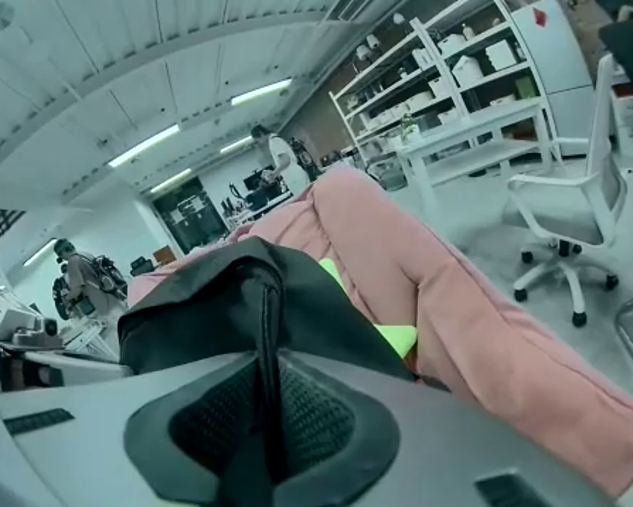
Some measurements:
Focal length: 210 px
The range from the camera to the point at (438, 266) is 0.36 m.
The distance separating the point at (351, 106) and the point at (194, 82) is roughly 2.80 m.
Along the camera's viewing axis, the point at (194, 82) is 2.34 m out.
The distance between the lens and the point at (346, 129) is 4.51 m.
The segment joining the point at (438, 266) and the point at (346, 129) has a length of 5.04 m.
